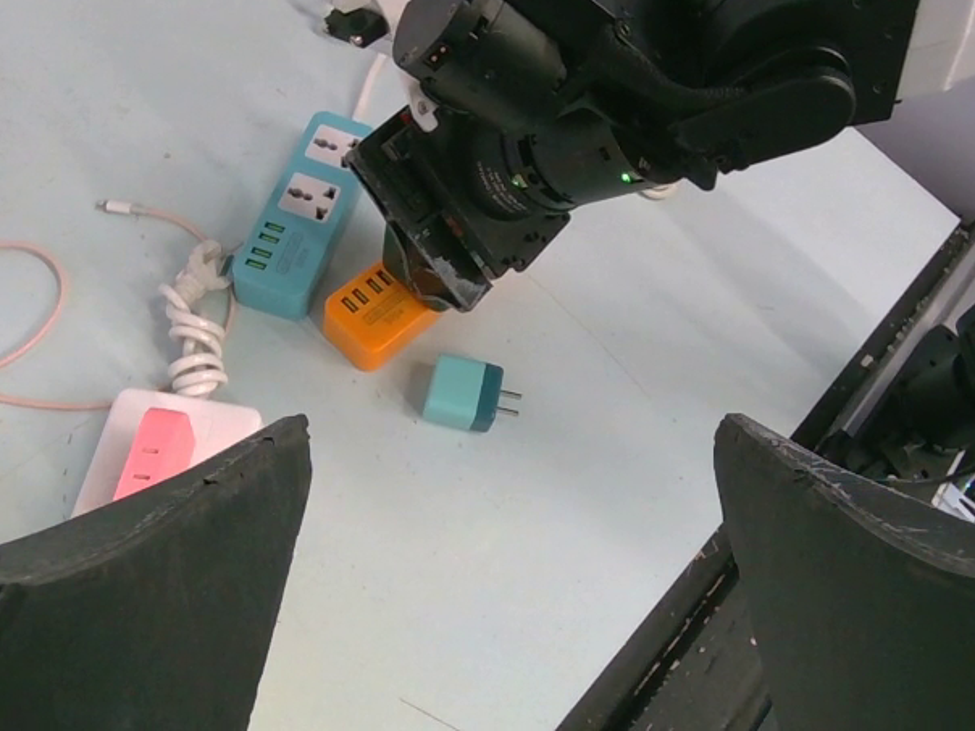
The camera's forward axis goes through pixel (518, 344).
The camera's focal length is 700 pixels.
Question: Report x, y, z in cm for the pink switch, relative to the camera, with axes x right, y down, z forward.
Answer: -16.5, 4.4, 32.2

Question: Camera-frame coordinates of the plug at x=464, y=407 (x right, y down, z forward), in cm?
Answer: -3.4, 4.0, 43.7

Question: With axes x right, y down, z forward, give the vector in cm that goes from the camera to the teal power strip.
Answer: -15.1, -5.7, 44.7

